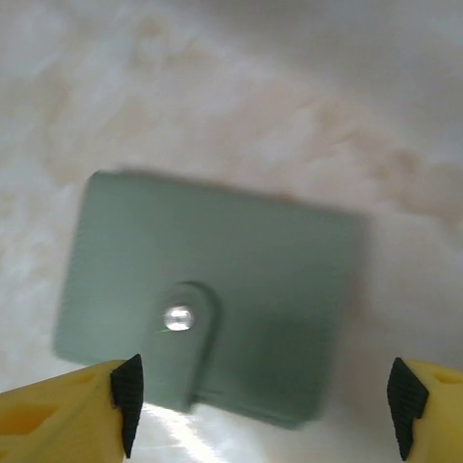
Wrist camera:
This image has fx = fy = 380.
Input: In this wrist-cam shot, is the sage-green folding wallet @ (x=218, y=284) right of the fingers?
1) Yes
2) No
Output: 2
